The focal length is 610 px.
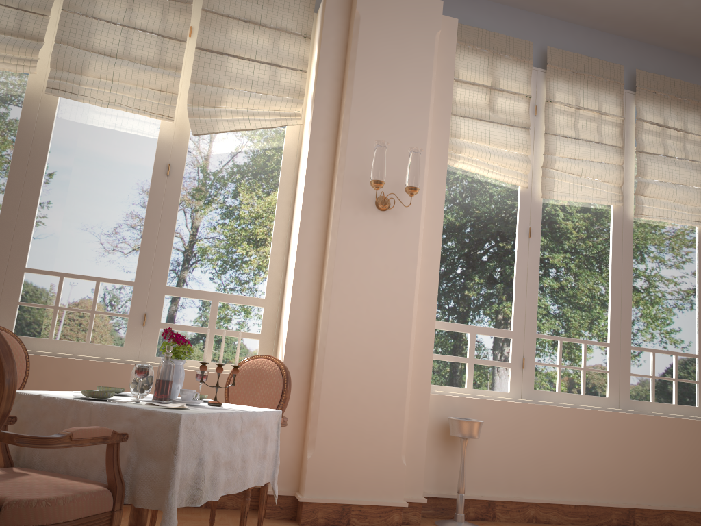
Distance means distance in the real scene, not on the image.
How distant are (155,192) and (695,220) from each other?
426 cm

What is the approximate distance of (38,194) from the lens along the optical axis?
3785 mm

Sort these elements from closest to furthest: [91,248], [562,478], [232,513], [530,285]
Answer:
[232,513] → [91,248] → [562,478] → [530,285]

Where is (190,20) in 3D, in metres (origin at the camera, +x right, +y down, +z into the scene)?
(-1.06, -1.66, 4.02)

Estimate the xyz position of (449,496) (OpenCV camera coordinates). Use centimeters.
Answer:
(65, 150, 401)

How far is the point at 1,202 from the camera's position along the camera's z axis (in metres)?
3.73

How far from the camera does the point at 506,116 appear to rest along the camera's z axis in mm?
4699

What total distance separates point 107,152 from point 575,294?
353cm

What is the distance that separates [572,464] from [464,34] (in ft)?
10.8

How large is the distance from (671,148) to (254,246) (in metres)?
3.57

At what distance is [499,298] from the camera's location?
14.8 ft

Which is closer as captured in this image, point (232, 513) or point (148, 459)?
point (148, 459)

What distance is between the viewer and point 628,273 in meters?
4.83

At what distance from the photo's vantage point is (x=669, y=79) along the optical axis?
204 inches

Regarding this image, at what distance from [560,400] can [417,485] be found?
1406 millimetres

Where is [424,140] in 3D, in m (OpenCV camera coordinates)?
(0.49, -0.85, 3.98)

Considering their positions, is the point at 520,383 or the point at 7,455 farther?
the point at 520,383

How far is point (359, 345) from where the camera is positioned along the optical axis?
3663 millimetres

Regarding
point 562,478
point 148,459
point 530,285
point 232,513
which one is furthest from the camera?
point 530,285

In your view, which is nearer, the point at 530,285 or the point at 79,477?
the point at 79,477

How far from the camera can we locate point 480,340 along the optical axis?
4.43 meters

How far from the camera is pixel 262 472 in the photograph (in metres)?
2.54

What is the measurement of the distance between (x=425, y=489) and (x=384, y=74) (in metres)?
2.73
